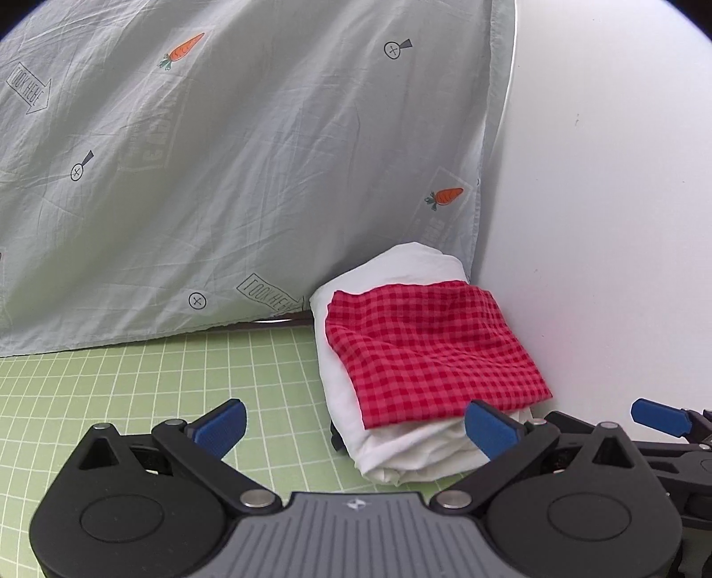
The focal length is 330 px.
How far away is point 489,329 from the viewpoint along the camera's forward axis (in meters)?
0.460

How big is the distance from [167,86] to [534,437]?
0.504 metres

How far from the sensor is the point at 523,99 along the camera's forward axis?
39.1 cm

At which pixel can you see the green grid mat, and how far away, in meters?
(134, 391), 0.408 meters

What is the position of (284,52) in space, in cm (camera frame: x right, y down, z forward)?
(-9.7, -36.2, 32.9)

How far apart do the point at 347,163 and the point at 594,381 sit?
44.9 cm

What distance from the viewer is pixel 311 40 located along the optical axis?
0.326 metres

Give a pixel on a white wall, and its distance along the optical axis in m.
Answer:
(601, 222), 0.316 m

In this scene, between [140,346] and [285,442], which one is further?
[140,346]

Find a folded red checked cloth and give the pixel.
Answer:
(427, 351)

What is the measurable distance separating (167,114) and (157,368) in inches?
14.90

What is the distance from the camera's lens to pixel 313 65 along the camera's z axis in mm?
347

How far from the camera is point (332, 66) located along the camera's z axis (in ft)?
1.150

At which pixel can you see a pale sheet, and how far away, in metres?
(223, 178), 0.409 metres

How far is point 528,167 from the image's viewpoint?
418 mm

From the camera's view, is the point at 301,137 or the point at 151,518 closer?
the point at 151,518

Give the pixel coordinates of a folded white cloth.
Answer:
(401,463)

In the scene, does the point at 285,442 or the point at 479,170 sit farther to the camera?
the point at 479,170

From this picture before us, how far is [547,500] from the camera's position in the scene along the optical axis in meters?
0.053

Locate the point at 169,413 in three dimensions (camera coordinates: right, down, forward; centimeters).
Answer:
(-25.9, 12.6, 39.5)

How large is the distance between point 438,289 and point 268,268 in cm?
25.0

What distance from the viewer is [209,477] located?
0.210ft
